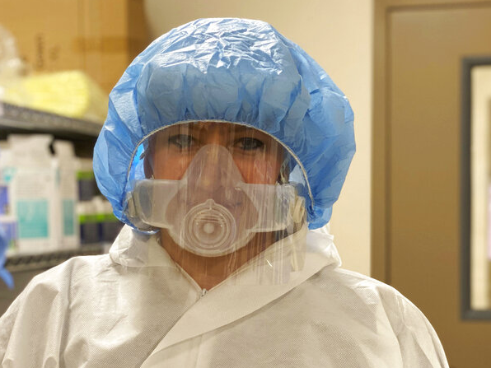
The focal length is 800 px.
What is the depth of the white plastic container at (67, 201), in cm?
227.9
